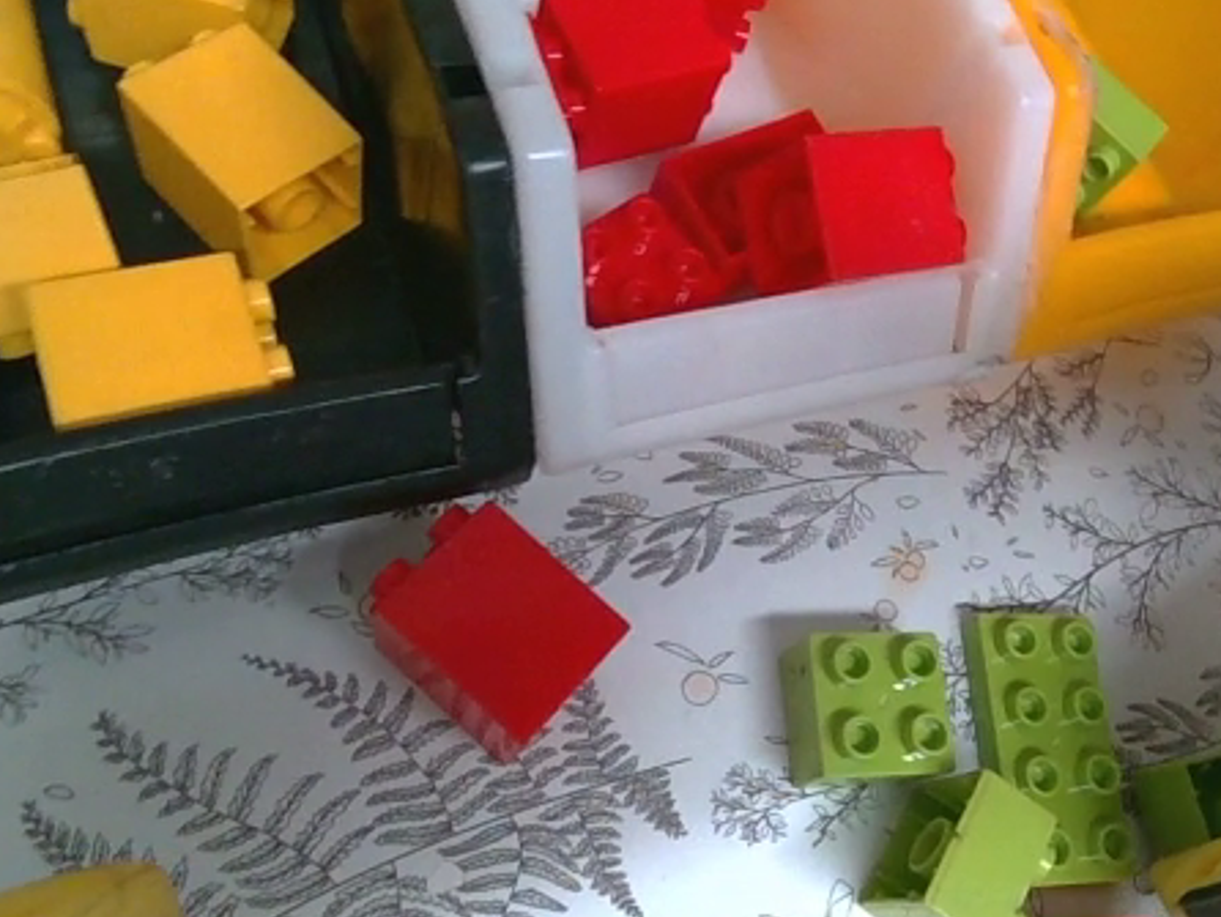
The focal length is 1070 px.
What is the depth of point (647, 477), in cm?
25.7
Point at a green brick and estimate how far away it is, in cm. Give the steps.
Position in the image: (866, 693)
Edge pixels: (787, 713), (945, 699)
Apparent size = √((945 − 787)² + (713 − 699)²) = 159 px
True size ≈ 3.5 cm
Depth = focal length × true size ÷ apparent size = 1070 × 3.5 ÷ 159 = 23.6 cm
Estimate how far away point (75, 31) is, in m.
0.252
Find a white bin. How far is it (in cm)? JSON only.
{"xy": [885, 28], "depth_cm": 25.7}
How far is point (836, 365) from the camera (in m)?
0.239
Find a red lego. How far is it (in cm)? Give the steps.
Position in the image: (491, 622)
Edge pixels: (421, 561), (568, 697)
Apparent size = √((568 − 421)² + (697 − 561)²) = 200 px
True size ≈ 3.8 cm
Depth = focal length × true size ÷ apparent size = 1070 × 3.8 ÷ 200 = 20.3 cm
